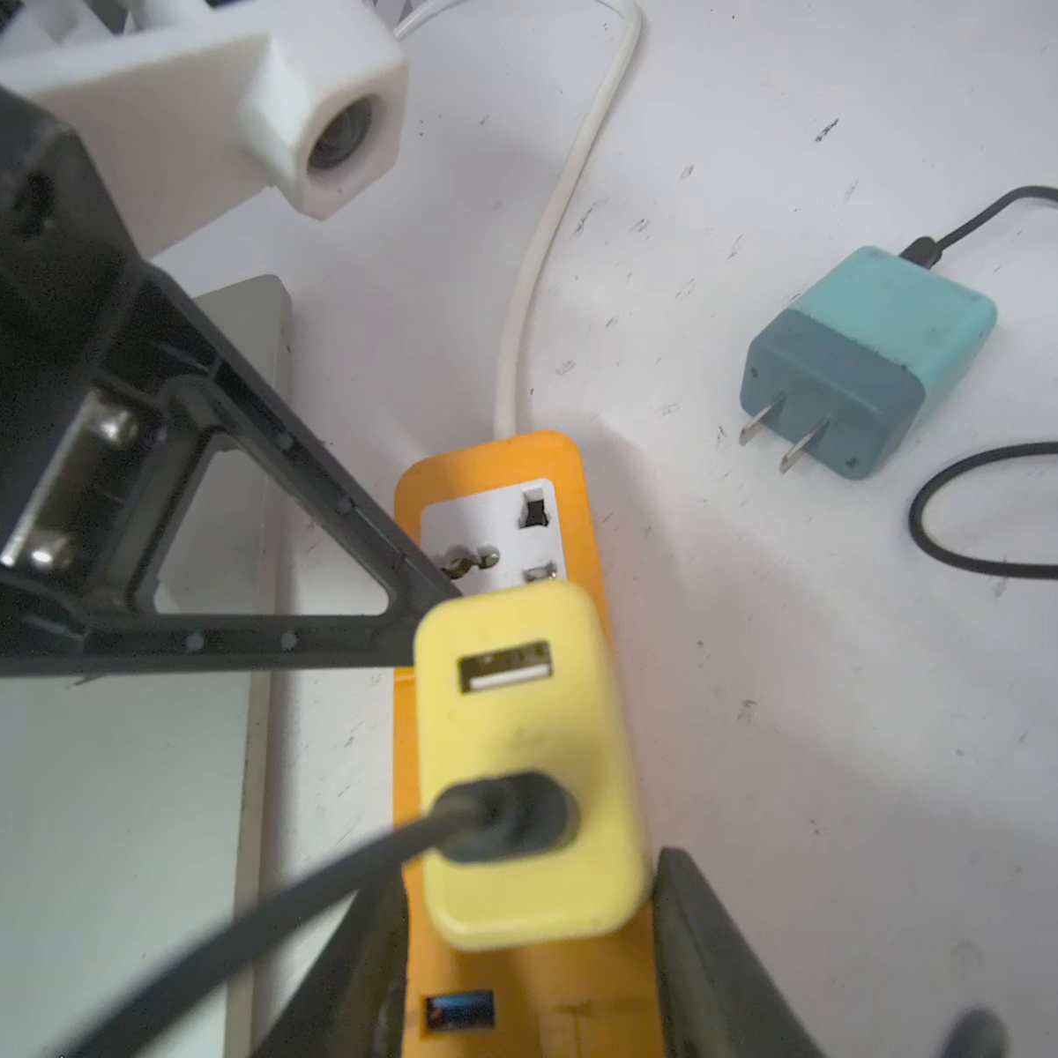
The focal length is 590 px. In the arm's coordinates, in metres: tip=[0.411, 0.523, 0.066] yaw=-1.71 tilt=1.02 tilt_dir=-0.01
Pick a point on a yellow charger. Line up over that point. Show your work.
Yellow charger: at (517, 733)
Where the gripper would land: (475, 880)
Gap right in the picture ≈ 0.011 m
Gap up in the picture ≈ 0.017 m
Picture right, in the arm's axes = (cos(yaw), sin(yaw)) = (cos(-1.71), sin(-1.71)) = (-0.139, -0.990)
Picture up, in the arm's axes = (-sin(yaw), cos(yaw)) = (0.990, -0.139)
Move = gap right · picture right + gap up · picture up = 0.011 · (-0.139, -0.990) + 0.017 · (0.990, -0.139) = (0.015, -0.013) m
Target = tip + move = (0.411, 0.523) + (0.015, -0.013) = (0.426, 0.510) m
Distance to move = √(0.015² + (-0.013)²) = 0.01985 m
Lined up before the move (within 0.02 m)? 0.01985 < 0.02, so yes
